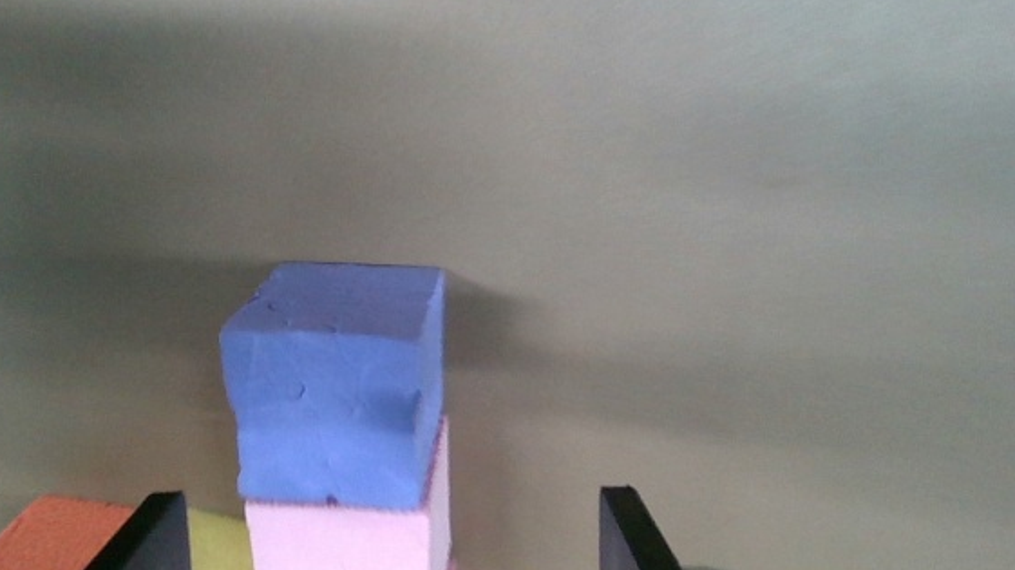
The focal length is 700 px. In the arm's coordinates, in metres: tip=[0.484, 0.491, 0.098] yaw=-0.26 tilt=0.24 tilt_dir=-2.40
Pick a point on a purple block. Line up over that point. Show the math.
Purple block: pixel (339, 377)
Where the gripper would land: (424, 392)
Gap right in the image ≈ -0.025 m
Gap up in the image ≈ 0.007 m
Image right, in the arm's axes = (cos(yaw), sin(yaw)) = (cos(-0.26), sin(-0.26)) = (0.966, -0.257)
Image up, in the arm's axes = (-sin(yaw), cos(yaw)) = (0.257, 0.966)
Move = gap right × image right + gap up × image up = -0.025 × (0.966, -0.257) + 0.007 × (0.257, 0.966) = (-0.022, 0.013) m
New position = tip + move = (0.484, 0.491) + (-0.022, 0.013) = (0.462, 0.504) m
Distance to move = √((-0.022)² + 0.013²) = 0.026 m
Lined up before the move (within 0.02 m)? 0.026 ≥ 0.02, so no
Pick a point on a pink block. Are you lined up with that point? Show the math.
Pink block: pixel (350, 556)
Where the gripper would land: (424, 392)
Gap right in the image ≈ -0.025 m
Gap up in the image ≈ -0.058 m
Image right, in the arm's axes = (cos(yaw), sin(yaw)) = (cos(-0.26), sin(-0.26)) = (0.966, -0.257)
Image up, in the arm's axes = (-sin(yaw), cos(yaw)) = (0.257, 0.966)
Move = gap right × image right + gap up × image up = -0.025 × (0.966, -0.257) + (-0.058) × (0.257, 0.966) = (-0.039, -0.050) m
New position = tip + move = (0.484, 0.491) + (-0.039, -0.050) = (0.445, 0.441) m
Distance to move = √((-0.039)² + (-0.050)²) = 0.063 m
Lined up (within 0.02 m)? 0.063 ≥ 0.02, so no
